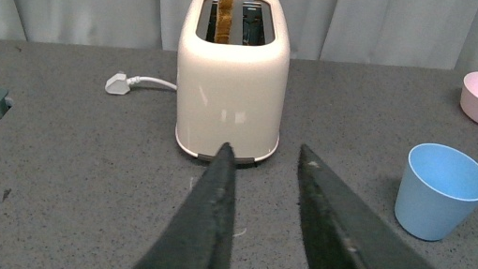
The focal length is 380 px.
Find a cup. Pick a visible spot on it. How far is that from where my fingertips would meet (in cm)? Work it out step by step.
Where the fingertips would meet: at (259, 165), depth ≈ 10.2 cm
Cup: at (425, 212), depth ≈ 37.5 cm
Ahead = object depth − fingertip depth = 37.5 − 10.2 = 27.3 cm
Right of the fingertips ≈ 19.3 cm
Down from the fingertips ≈ 10.5 cm
Straight-line distance = √(ahead² + right² + down²) = √(27.3² + 19.3² + 10.5²) = 35.0 cm
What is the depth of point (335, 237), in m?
0.072
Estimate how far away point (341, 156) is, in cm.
50.9
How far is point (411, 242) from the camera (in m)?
0.402
